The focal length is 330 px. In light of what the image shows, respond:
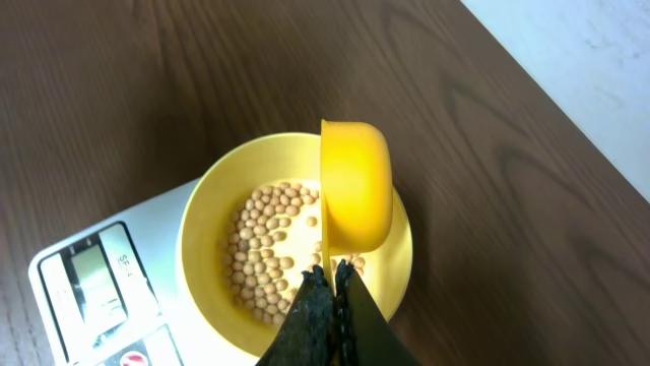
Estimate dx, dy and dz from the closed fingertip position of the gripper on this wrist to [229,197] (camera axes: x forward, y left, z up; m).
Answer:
(0.097, 0.054, 0.025)

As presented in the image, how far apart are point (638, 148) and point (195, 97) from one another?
419 millimetres

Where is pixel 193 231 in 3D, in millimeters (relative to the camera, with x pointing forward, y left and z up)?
(167, 65, -25)

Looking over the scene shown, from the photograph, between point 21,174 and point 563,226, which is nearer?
point 21,174

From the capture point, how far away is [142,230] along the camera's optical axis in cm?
21.4

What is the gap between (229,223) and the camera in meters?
0.197

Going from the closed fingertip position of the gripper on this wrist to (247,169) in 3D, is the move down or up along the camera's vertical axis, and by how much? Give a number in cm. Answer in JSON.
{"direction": "up", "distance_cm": 4.2}

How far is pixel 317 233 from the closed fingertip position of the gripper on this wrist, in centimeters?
11.9

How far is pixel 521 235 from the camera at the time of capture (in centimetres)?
28.9

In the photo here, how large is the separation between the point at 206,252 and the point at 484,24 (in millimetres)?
401

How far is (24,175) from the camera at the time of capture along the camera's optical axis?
236 mm

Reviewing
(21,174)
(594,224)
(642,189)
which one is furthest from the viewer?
(642,189)

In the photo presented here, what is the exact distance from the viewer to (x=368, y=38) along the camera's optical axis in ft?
1.143

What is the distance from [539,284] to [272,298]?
0.746ft

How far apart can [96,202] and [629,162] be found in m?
0.480

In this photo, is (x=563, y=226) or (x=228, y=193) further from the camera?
(x=563, y=226)

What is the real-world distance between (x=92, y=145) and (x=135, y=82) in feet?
0.215

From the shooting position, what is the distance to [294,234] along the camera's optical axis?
0.211 m

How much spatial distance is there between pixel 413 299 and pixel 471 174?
130 mm

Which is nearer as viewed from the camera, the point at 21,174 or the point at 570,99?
the point at 21,174

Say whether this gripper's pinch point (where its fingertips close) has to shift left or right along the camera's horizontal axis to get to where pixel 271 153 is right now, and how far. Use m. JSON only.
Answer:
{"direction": "left", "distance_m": 0.029}

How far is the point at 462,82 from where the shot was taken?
1.139ft

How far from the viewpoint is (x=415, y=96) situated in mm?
329

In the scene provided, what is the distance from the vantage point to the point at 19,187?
232mm

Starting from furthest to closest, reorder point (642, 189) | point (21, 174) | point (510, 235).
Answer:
point (642, 189) > point (510, 235) > point (21, 174)

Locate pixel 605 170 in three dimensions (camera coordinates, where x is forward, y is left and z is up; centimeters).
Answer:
(33.6, -29.2, 1.1)

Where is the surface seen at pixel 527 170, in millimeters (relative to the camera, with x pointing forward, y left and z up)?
(318, -200, 11)
